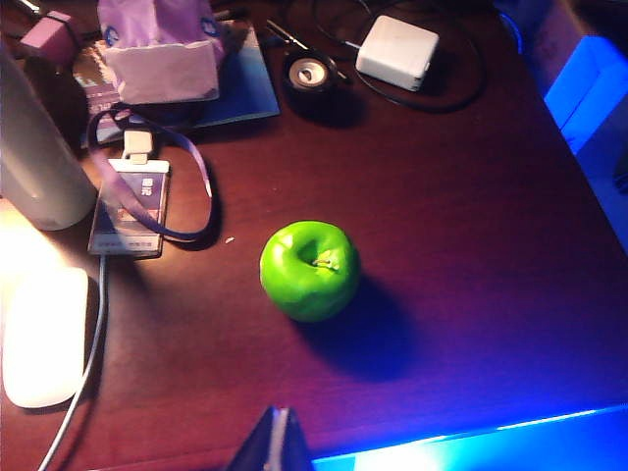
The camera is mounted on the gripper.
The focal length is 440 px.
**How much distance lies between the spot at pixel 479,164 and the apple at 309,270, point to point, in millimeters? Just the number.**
255

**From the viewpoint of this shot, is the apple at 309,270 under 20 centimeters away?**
Nope.

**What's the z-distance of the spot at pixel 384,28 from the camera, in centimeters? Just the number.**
53.5

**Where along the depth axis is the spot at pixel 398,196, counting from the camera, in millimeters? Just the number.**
455

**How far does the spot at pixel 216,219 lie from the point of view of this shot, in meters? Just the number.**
0.430

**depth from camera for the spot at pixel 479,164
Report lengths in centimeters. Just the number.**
48.2

